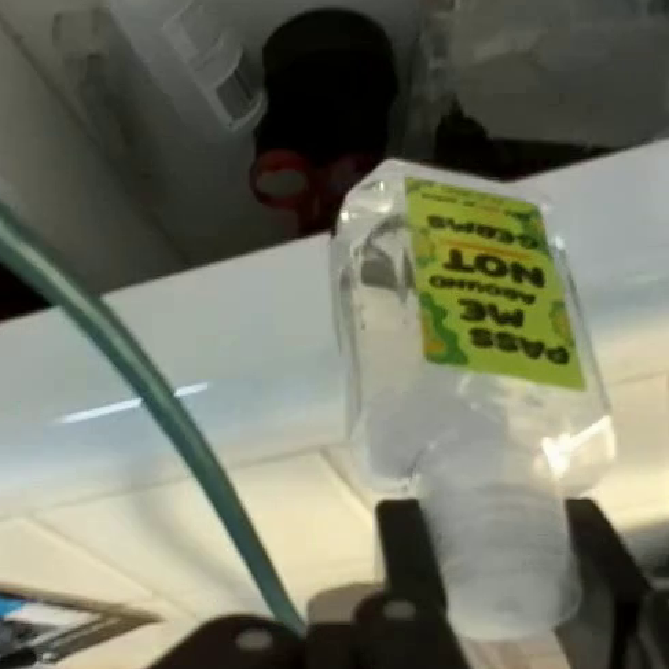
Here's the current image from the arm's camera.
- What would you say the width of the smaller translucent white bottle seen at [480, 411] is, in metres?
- Around 0.045 m.
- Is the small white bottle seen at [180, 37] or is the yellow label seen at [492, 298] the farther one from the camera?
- The small white bottle.
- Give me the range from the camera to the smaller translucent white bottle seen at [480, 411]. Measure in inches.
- Around 6.8 in.
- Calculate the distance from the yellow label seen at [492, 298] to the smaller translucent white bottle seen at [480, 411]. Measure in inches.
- Around 1.0 in.
